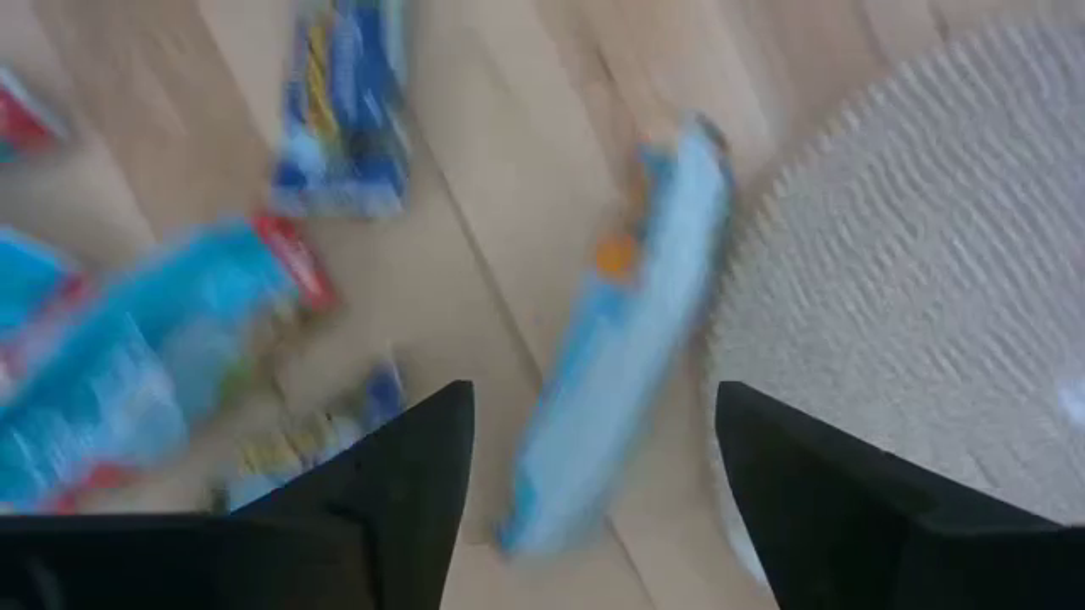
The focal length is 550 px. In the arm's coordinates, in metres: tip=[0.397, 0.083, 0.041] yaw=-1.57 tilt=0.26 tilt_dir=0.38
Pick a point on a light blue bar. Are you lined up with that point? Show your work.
Light blue bar: pixel (619, 339)
Going straight down, the gripper lands at: (599, 374)
Error right in the picture ≈ 0.004 m
Error up in the picture ≈ 0.009 m
Picture right, in the arm's axes = (cos(yaw), sin(yaw)) = (cos(-1.57), sin(-1.57)) = (0.001, -1.000)
Picture up, in the arm's axes = (-sin(yaw), cos(yaw)) = (1.000, 0.001)
Move = error right · picture right + error up · picture up = 0.004 · (0.001, -1.000) + 0.009 · (1.000, 0.001) = (0.009, -0.004) m
New position = tip + move = (0.397, 0.083) + (0.009, -0.004) = (0.406, 0.079) m
Length of the move = √(0.009² + (-0.004)²) = 0.010 m
Lined up (within 0.02 m)? 0.010 < 0.02, so yes
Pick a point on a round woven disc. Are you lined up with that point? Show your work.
Round woven disc: pixel (918, 255)
Going straight down, the gripper lands at: (599, 374)
Error right in the picture ≈ 0.080 m
Error up in the picture ≈ 0.029 m
Picture right, in the arm's axes = (cos(yaw), sin(yaw)) = (cos(-1.57), sin(-1.57)) = (0.001, -1.000)
Picture up, in the arm's axes = (-sin(yaw), cos(yaw)) = (1.000, 0.001)
Move = error right · picture right + error up · picture up = 0.080 · (0.001, -1.000) + 0.029 · (1.000, 0.001) = (0.029, -0.080) m
New position = tip + move = (0.397, 0.083) + (0.029, -0.080) = (0.426, 0.003) m
Length of the move = √(0.029² + (-0.080)²) = 0.085 m
Lined up (within 0.02 m)? 0.085 ≥ 0.02, so no
